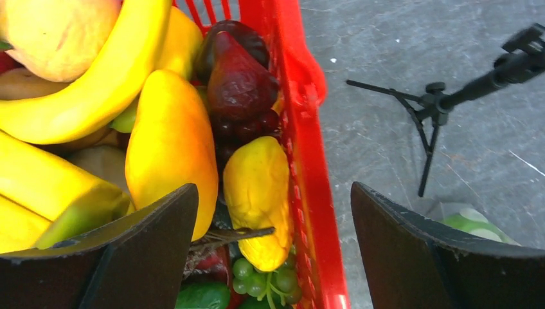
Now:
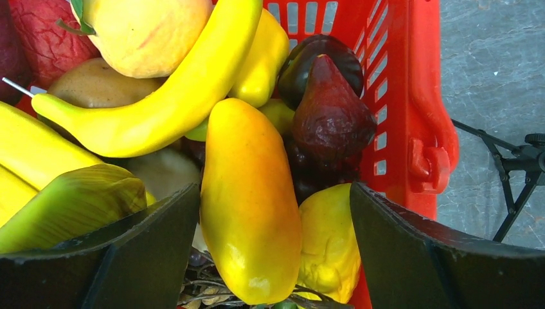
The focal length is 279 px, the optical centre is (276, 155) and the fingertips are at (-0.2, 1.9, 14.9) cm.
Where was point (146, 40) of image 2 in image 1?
[61, 40]
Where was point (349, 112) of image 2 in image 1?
[247, 74]
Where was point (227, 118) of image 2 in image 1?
[157, 88]
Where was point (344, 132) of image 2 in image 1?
[245, 91]
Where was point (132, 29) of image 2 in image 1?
[44, 33]
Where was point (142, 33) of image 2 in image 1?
[55, 34]
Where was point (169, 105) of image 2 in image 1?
[95, 91]
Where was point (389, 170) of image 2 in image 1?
[289, 118]
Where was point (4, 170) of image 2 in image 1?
out of view
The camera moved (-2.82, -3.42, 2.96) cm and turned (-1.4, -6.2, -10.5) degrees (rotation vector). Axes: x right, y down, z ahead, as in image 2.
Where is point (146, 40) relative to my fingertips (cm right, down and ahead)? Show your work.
Same point in image 1: (61, 40)
Lens distortion: small
With the camera's turn undone = (61, 40) rotated by (1.4, 6.2, 10.5) degrees = (126, 8)
Parallax in y = 8 - 40 = -32 px
Pixels from centre = 8 - 155 = -147 px
Depth = (focal length · move down - pixels from centre · move ahead) / parallax = (279 · (-3.42) - (-147) · 2.96) / (-32) = (-954.18 - (-435.12)) / (-32) = -519.06 / (-32) = 16.2 cm
Right of the camera ≈ -7.7 cm
Down from the camera ≈ -6.8 cm
From the fingertips = (right, down, depth) - fingertips = (-7.7, -6.8, 16.2) - (-0.2, 1.9, 14.9) = (-7.5, -8.7, 1.3) cm
Would the fingertips close on that exact spot? no
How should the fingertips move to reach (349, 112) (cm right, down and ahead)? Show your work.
Same point in image 1: (247, 74)
Lens distortion: small
With the camera's turn undone = (247, 74) rotated by (1.4, 6.2, 10.5) degrees = (293, 66)
Parallax in x = 293 - 349 = -56 px
Pixels from centre = 293 - 276 = 17 px
Depth = (focal length · move right - pixels from centre · move ahead) / parallax = (279 · (-2.82) - 17 · 2.96) / (-56) = (-786.78 - 50.32) / (-56) = -837.1 / (-56) = 14.9 cm
Right of the camera = (x - centre x) · depth / focal length = (349 - 276) · 14.9 / 279 = 3.9 cm
Down from the camera = (y - centre y) · depth / focal length = (112 - 155) · 14.9 / 279 = -2.3 cm
From the fingertips = (right, down, depth) - fingertips = (3.9, -2.3, 14.9) - (-0.2, 1.9, 14.9) = (4.1, -4.2, 0.0) cm
Would the fingertips close on that exact spot? no
